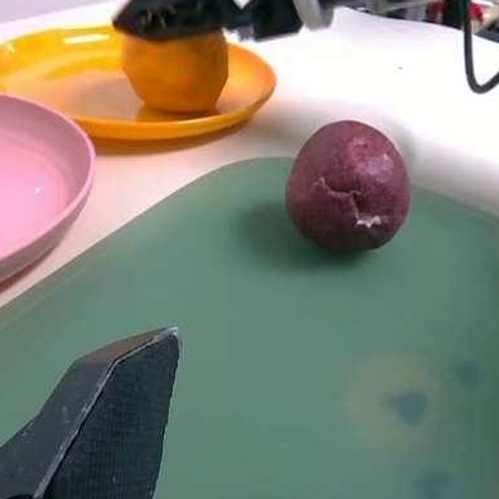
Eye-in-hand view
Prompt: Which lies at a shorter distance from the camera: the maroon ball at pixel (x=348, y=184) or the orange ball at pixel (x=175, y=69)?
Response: The maroon ball

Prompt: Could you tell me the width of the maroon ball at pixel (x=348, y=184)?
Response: 5.7 centimeters

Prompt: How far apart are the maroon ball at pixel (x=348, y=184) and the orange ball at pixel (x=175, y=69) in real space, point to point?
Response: 17.4 centimeters

